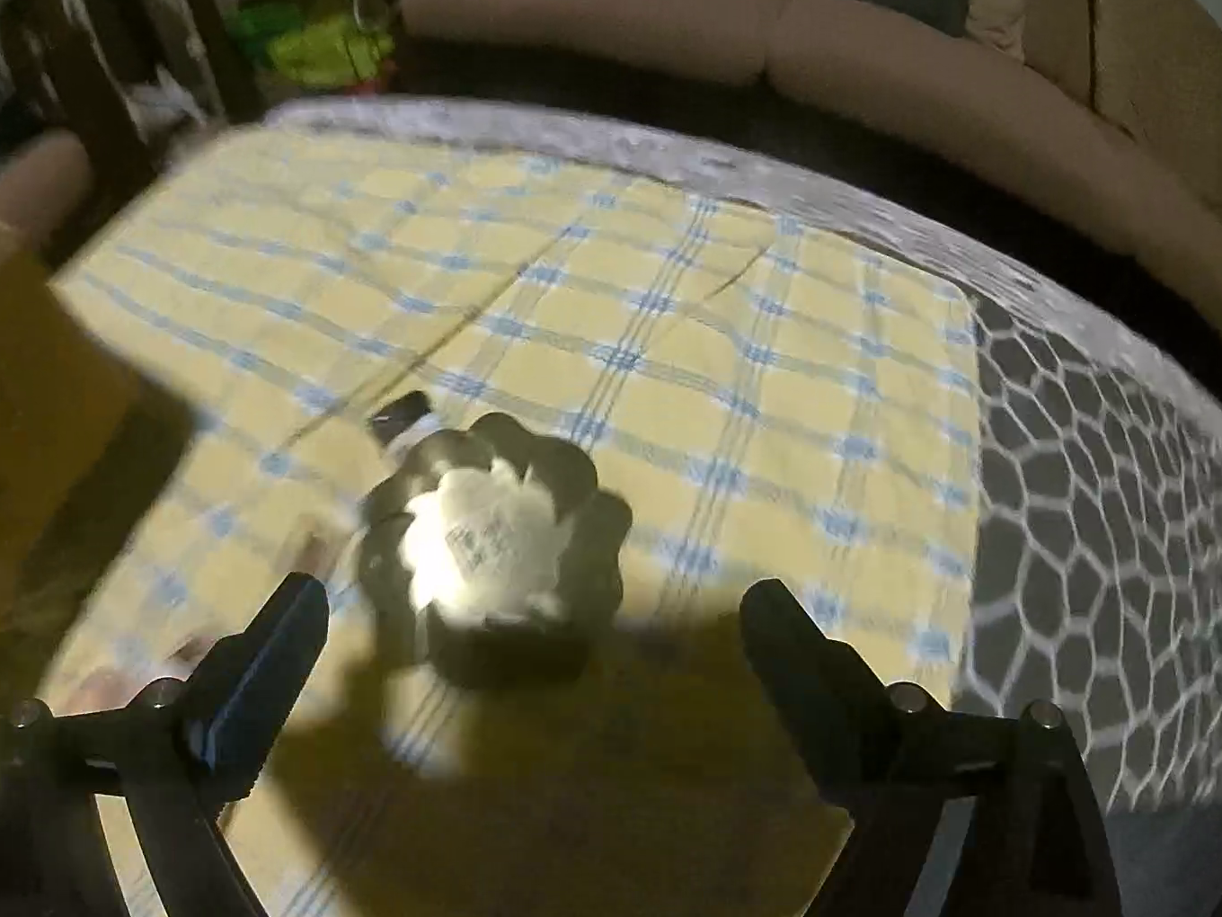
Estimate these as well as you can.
Quick check: is the flower-shaped metal dish at (488, 571) less than 20 centimetres wide?
Yes.

The yellow checked cloth at (762, 380) stays put; if you carried the flower-shaped metal dish at (488, 571) there, would you move it right or left across the image?
Right.

In the image, does the flower-shaped metal dish at (488, 571) appear up or down from the yellow checked cloth at (762, 380)?
Down.

